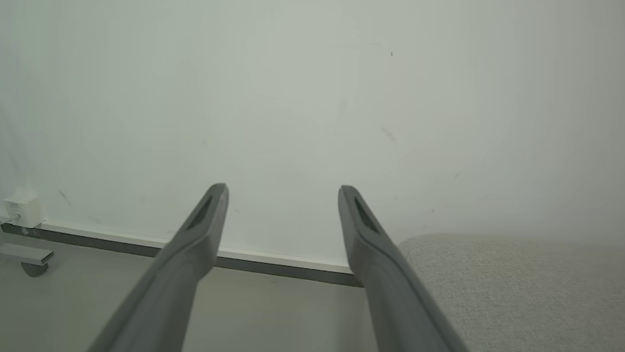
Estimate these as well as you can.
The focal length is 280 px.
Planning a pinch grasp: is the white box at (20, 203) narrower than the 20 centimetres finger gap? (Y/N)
Y
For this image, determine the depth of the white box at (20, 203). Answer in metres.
Approximately 0.811 metres.
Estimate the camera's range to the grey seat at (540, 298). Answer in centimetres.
I'd say 29.1 centimetres.
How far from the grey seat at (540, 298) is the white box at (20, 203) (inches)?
Best guess: 46.9 inches.
